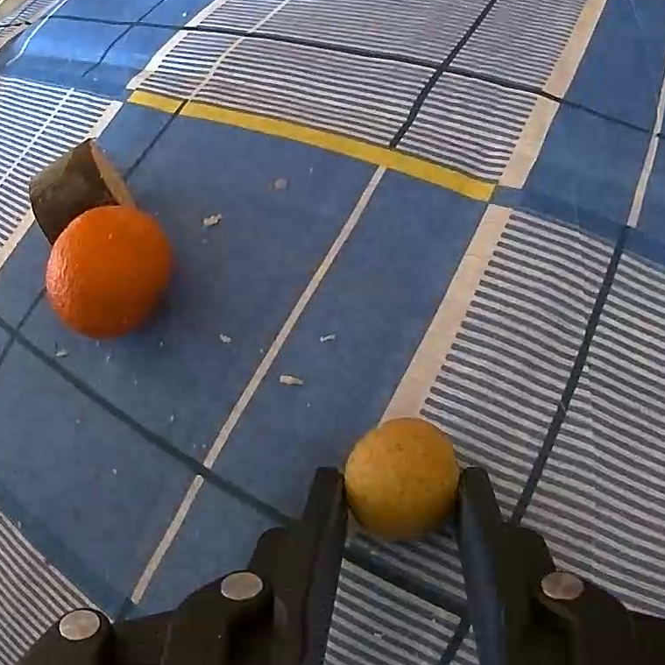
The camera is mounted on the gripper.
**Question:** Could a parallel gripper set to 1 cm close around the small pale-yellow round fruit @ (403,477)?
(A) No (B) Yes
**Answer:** A

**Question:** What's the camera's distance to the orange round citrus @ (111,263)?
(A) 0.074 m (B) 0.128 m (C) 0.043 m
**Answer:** B

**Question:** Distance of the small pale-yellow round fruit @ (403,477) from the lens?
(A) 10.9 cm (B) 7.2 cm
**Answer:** A

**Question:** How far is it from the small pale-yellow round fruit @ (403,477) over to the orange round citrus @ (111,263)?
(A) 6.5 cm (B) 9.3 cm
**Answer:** B

